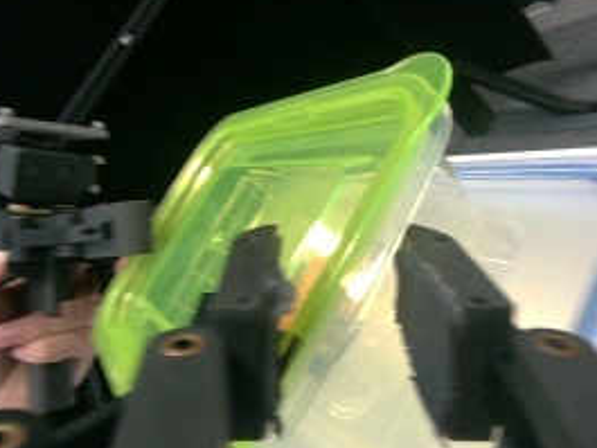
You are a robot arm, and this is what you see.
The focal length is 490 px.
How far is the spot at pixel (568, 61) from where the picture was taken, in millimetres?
Roughly 1403mm.

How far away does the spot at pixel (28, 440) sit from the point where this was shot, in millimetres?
57mm, roughly.

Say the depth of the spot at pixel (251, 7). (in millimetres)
Roughly 1224mm.

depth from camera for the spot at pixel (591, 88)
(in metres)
I'd say 1.286m.

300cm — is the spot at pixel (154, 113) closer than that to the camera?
Yes

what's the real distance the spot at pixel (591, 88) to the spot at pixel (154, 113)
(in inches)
Straight line: 43.9in.

